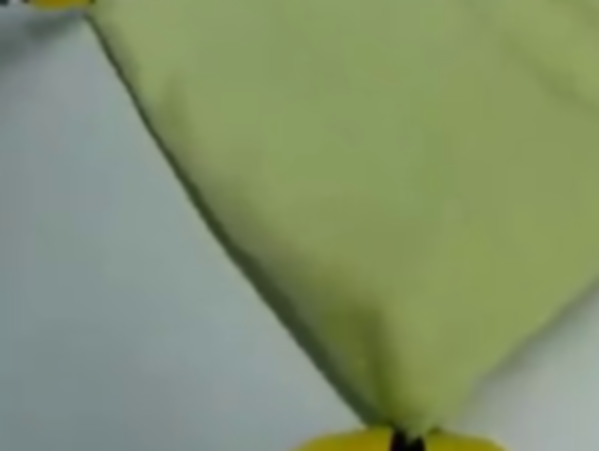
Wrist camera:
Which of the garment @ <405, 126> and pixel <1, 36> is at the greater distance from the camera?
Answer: pixel <1, 36>
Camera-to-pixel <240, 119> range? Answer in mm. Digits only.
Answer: 197
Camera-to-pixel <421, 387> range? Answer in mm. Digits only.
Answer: 116
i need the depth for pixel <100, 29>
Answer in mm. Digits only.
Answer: 288
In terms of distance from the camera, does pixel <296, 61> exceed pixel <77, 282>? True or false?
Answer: True
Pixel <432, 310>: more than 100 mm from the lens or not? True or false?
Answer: True
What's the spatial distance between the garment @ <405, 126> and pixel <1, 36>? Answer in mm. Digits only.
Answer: 375
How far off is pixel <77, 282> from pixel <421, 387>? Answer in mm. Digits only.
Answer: 129
